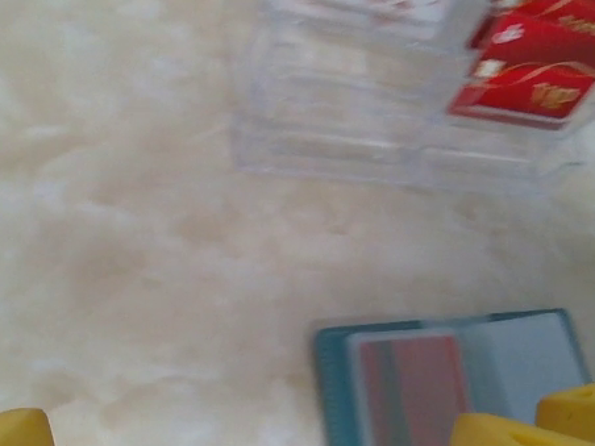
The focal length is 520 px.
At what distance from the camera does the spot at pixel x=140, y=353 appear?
19.3 centimeters

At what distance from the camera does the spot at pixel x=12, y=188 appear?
19.4 centimeters

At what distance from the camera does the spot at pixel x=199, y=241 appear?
22.1 centimeters

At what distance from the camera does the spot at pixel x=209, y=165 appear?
23.8 centimeters

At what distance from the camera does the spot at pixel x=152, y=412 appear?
18.7 centimeters

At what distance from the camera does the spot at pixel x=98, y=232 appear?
20.3 centimeters

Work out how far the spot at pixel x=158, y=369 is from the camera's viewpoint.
19.4 centimeters

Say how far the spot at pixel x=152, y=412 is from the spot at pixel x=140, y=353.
2.3 centimeters

